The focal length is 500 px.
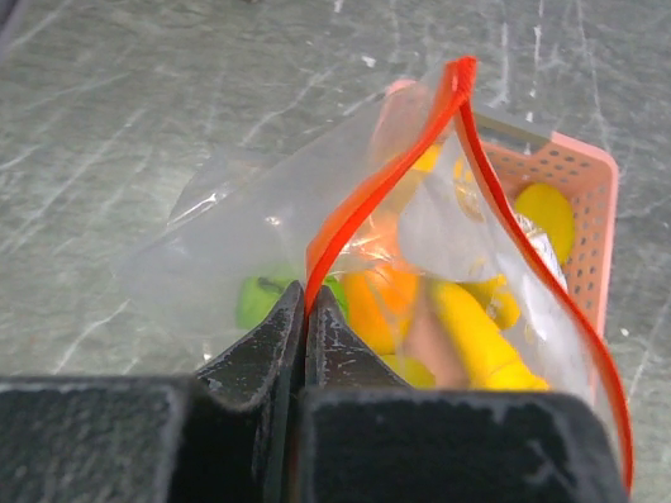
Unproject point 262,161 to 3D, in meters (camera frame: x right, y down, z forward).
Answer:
(-0.066, -0.082, 0.449)

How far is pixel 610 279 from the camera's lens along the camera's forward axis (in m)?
0.484

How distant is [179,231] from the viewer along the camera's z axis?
0.418m

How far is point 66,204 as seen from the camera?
1.341ft

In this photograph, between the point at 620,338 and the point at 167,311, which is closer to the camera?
the point at 167,311

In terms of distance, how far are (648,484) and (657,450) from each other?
0.031 metres

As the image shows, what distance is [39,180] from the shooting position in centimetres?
40.9

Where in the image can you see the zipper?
(375,183)

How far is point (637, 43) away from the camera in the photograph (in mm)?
570

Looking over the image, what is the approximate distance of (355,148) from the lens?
0.459m

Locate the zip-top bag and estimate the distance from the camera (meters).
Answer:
(239, 214), 0.431 meters

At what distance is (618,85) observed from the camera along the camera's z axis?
54.8 centimetres

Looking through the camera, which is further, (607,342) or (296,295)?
(607,342)

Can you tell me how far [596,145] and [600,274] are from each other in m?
0.197

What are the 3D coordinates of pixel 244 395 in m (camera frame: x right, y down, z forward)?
(-0.014, 0.022, 0.076)

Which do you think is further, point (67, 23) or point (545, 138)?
point (67, 23)

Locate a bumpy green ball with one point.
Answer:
(261,299)

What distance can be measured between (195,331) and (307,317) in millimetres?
303

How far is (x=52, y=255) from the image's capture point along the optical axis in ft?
1.303

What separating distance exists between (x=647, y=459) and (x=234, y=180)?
17.47 inches
